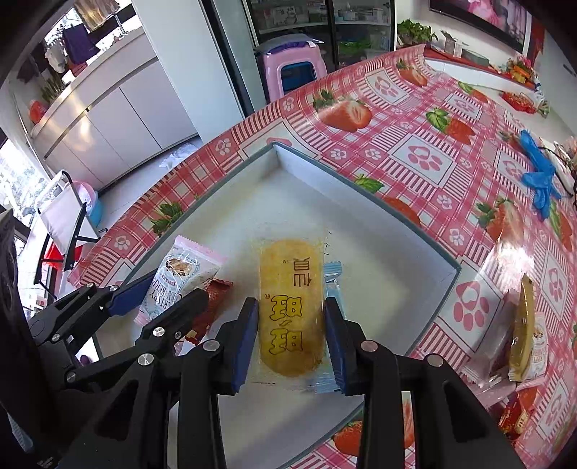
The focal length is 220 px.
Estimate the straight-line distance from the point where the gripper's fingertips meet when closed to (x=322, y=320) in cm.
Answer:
2.4

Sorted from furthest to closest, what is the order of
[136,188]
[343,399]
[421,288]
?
[136,188]
[421,288]
[343,399]

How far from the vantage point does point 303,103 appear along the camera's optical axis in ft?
0.776

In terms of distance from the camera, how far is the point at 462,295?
0.151 metres

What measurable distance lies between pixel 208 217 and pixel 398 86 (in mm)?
387

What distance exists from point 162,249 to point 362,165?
22.3 centimetres

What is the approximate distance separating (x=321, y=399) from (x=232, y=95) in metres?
1.186

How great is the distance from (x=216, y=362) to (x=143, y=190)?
4.661ft

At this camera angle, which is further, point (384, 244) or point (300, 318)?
point (384, 244)

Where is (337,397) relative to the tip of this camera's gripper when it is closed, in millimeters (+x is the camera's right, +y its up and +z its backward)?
(33, -77, -7)

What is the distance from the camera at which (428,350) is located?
0.140 m

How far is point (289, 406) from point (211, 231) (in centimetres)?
17.4

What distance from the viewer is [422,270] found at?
0.161 metres

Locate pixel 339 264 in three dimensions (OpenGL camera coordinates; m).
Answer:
(0.037, -0.014, -0.169)

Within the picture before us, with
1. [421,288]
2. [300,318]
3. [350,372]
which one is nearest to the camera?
[350,372]

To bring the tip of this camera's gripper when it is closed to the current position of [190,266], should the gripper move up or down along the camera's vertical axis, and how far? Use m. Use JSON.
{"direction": "up", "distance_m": 0.023}

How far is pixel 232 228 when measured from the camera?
21.0 centimetres

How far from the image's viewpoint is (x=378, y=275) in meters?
0.171

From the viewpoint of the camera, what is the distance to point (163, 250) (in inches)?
7.35

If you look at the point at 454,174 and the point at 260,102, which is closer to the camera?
the point at 454,174

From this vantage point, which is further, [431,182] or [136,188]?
[136,188]

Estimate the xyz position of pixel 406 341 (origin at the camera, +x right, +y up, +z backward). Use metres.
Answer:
(0.083, -0.069, -0.135)

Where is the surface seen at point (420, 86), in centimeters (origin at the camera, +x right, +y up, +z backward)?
(25.3, 31.6, -29.8)

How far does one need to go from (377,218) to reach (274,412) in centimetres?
17.8

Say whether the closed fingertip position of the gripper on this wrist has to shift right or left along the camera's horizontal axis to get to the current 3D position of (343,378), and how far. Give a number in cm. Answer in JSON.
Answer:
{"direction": "right", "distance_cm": 1.7}

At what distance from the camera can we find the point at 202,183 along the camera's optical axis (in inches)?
8.51

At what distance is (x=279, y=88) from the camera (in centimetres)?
88.7
